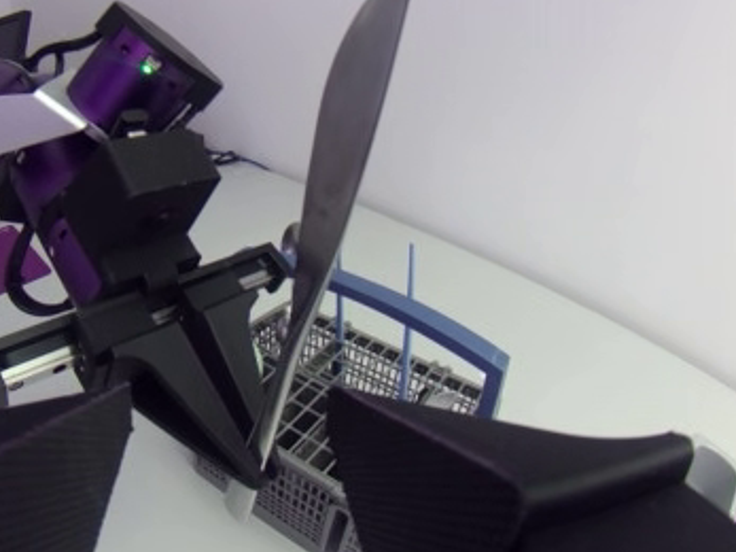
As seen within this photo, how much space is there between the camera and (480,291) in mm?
731

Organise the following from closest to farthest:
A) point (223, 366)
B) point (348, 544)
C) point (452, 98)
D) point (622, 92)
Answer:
point (223, 366), point (348, 544), point (622, 92), point (452, 98)

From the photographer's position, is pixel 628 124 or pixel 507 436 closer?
pixel 507 436

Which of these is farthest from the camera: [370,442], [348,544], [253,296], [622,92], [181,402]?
[622,92]

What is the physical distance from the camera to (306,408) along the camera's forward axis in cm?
34.0

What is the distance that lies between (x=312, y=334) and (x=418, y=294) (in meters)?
0.320

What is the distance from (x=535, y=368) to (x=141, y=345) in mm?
538

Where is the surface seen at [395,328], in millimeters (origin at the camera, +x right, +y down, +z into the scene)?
(38, 68, 635)

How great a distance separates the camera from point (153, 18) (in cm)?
112.3

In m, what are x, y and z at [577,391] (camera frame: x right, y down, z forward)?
(0.276, 0.142, 0.566)

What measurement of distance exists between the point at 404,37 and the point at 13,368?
785 millimetres

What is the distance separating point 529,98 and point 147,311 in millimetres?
672

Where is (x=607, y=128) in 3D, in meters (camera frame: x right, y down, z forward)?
(0.365, -0.205, 0.626)

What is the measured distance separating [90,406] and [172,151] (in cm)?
11.2

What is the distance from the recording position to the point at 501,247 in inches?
31.92

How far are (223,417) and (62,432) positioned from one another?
116 mm

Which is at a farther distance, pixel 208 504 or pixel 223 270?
pixel 208 504

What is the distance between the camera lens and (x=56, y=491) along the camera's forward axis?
61 millimetres

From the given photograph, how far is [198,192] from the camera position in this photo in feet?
0.563

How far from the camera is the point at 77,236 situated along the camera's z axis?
170 mm

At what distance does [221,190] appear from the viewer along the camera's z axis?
960mm

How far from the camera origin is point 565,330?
0.673 m

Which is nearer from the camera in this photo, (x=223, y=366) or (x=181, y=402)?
(x=181, y=402)
